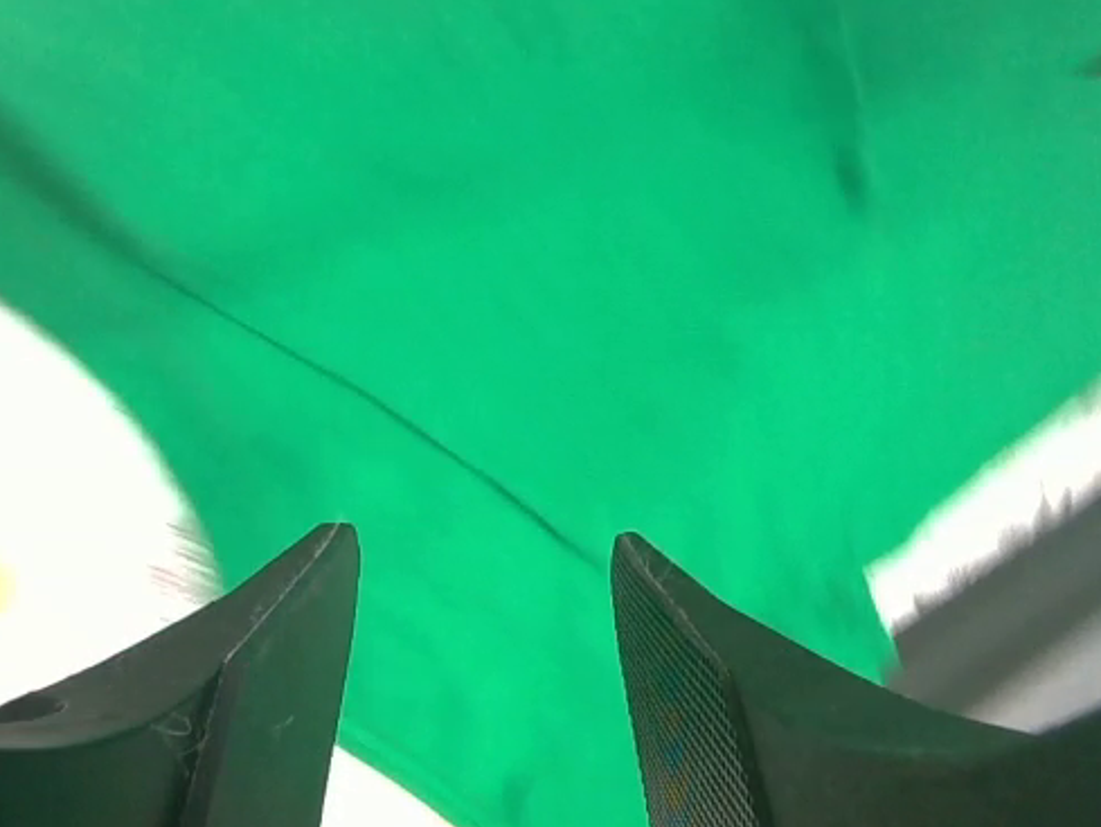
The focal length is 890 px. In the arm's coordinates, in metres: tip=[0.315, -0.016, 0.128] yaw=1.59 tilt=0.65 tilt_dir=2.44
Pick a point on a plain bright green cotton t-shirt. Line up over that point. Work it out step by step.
Plain bright green cotton t-shirt: at (570, 183)
Where the gripper would land: (296, 358)
Offset right in the picture: about 0.084 m
Offset up in the picture: about 0.042 m
Picture right, in the arm's axes = (cos(yaw), sin(yaw)) = (cos(1.59), sin(1.59)) = (-0.019, 1.000)
Picture up, in the arm's axes = (-sin(yaw), cos(yaw)) = (-1.000, -0.019)
Move = offset right * picture right + offset up * picture up = 0.084 * (-0.019, 1.000) + 0.042 * (-1.000, -0.019) = (-0.044, 0.083) m
Target = tip + move = (0.315, -0.016) + (-0.044, 0.083) = (0.271, 0.067) m
Length of the move = sqrt((-0.044)^2 + 0.083^2) = 0.094 m
Lined up before the move (within 0.02 m)? 0.094 >= 0.02, so no
